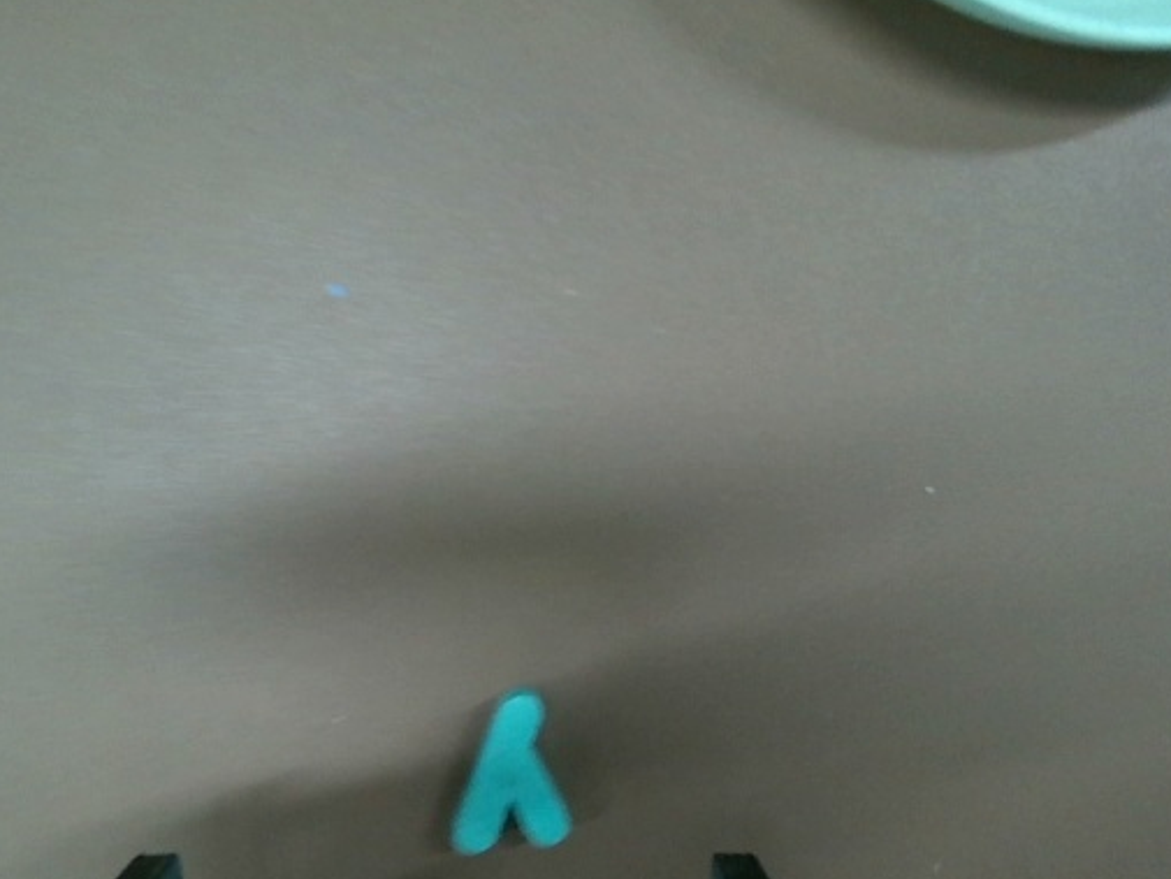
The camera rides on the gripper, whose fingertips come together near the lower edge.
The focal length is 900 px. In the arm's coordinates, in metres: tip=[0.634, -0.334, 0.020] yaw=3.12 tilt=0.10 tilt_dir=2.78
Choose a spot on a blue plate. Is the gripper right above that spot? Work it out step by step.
Blue plate: at (1109, 8)
Where the gripper would land: (445, 806)
Offset right in the picture ≈ 0.140 m
Offset up in the picture ≈ 0.164 m
Picture right, in the arm's axes = (cos(yaw), sin(yaw)) = (cos(3.12), sin(3.12)) = (-1.000, 0.022)
Picture up, in the arm's axes = (-sin(yaw), cos(yaw)) = (-0.022, -1.000)
Move = offset right × picture right + offset up × picture up = 0.140 × (-1.000, 0.022) + 0.164 × (-0.022, -1.000) = (-0.144, -0.161) m
New position = tip + move = (0.634, -0.334) + (-0.144, -0.161) = (0.490, -0.495) m
Length of the move = √((-0.144)² + (-0.161)²) = 0.216 m
Lined up (within 0.02 m)? 0.216 ≥ 0.02, so no
